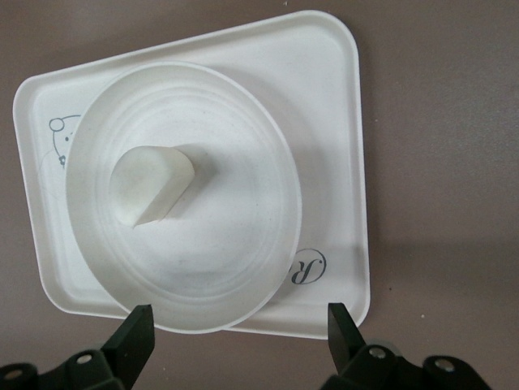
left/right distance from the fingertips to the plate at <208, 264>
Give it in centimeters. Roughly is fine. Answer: 3 cm to the left.
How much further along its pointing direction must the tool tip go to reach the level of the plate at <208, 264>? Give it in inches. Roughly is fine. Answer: 3 in.
